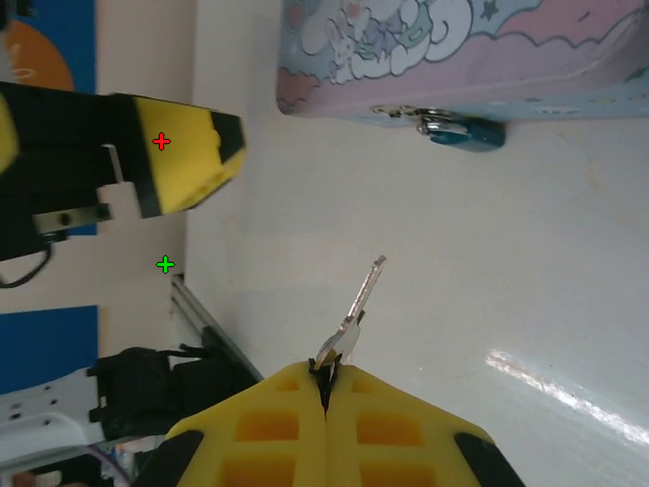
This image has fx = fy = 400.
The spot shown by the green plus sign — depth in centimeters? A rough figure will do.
73 centimeters
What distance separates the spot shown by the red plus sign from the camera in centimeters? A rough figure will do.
19 centimeters
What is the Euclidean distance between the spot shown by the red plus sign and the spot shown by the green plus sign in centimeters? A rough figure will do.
59 centimeters
